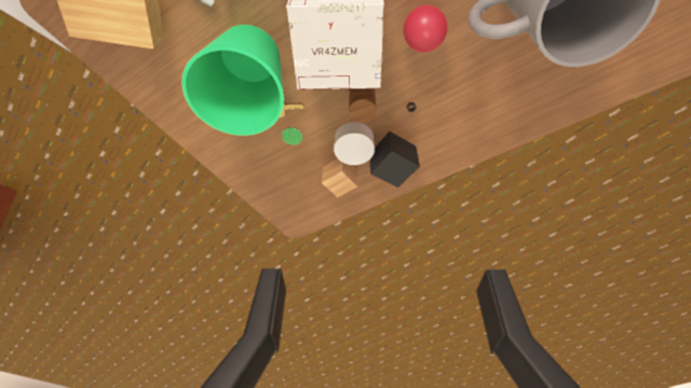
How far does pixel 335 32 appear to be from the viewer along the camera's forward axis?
31.2cm

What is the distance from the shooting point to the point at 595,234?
2.03m

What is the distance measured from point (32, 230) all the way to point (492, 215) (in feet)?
7.72

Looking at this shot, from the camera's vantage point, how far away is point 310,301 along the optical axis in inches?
99.84

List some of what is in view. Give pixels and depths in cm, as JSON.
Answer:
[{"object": "cup", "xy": [236, 82], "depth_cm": 41.2}, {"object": "coin", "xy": [292, 136], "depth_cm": 47.1}, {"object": "ball", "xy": [425, 28], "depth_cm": 34.4}, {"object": "cylinder", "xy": [362, 105], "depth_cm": 39.5}, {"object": "box", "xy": [336, 43], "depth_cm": 31.8}, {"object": "nut", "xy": [411, 109], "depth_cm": 44.3}]

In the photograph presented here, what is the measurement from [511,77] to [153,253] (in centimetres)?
221.6

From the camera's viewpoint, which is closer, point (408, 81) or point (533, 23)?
point (533, 23)

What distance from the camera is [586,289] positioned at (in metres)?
2.40

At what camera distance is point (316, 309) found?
8.572 feet

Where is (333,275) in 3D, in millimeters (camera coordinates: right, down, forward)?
(-73, 479, 2325)

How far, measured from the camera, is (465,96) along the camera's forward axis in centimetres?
43.3

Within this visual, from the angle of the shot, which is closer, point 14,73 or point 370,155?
point 370,155

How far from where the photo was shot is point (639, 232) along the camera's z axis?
2.02m

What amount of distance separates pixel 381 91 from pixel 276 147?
0.15 meters

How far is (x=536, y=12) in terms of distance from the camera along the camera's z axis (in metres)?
0.28

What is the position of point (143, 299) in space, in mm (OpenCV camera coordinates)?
(-1299, 676, 2542)

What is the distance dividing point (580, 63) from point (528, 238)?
6.431 feet

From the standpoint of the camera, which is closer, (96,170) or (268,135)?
(268,135)
